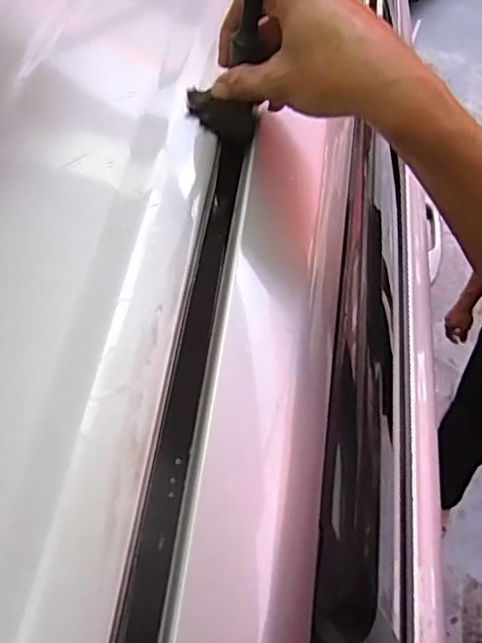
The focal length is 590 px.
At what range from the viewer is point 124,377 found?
12.30 inches

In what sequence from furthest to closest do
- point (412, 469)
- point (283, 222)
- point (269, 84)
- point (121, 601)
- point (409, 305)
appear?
point (409, 305)
point (412, 469)
point (283, 222)
point (269, 84)
point (121, 601)

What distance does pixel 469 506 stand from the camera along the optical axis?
2.134 meters

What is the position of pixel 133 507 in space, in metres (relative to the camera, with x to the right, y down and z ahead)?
(-0.051, 0.087, 0.278)

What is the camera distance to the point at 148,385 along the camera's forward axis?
12.23 inches

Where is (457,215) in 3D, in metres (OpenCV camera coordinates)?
(0.127, -0.063, 0.356)

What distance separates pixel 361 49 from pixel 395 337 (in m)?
0.543

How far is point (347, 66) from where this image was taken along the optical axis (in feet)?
1.072

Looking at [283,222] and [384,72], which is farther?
[283,222]

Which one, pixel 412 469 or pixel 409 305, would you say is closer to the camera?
pixel 412 469

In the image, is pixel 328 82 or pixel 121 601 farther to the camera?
pixel 328 82

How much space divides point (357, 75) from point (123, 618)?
296mm

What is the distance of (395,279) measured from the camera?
2.803 ft

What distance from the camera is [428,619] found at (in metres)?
0.740

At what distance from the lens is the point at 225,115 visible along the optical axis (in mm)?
417

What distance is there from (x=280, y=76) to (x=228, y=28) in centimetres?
7.8

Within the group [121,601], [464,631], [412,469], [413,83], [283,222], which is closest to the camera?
[121,601]

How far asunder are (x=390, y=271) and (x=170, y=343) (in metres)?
0.574

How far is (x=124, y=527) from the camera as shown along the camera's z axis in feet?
0.896

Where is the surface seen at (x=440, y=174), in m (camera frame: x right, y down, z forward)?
(0.113, -0.084, 0.340)

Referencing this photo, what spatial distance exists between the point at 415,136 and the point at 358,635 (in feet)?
1.626

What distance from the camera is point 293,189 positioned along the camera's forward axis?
0.415 metres

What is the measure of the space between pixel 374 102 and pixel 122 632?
29.2cm
